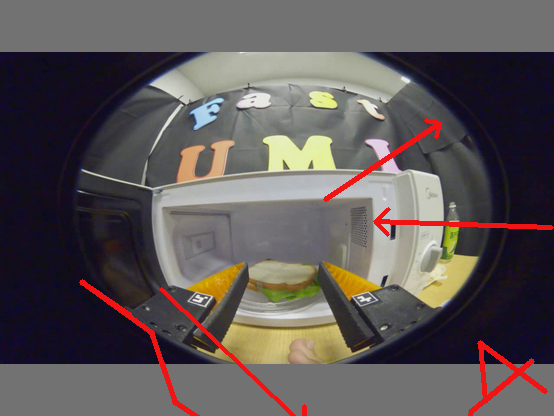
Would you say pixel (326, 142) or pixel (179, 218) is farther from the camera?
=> pixel (326, 142)
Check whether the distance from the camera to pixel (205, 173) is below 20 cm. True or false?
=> false
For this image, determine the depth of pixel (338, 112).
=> 56.3 cm
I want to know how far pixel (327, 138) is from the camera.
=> 54.1 cm
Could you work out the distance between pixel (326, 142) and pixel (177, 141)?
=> 77.4 cm
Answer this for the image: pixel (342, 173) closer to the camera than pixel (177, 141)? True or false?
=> true
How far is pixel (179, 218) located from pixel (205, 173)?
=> 41.3 cm
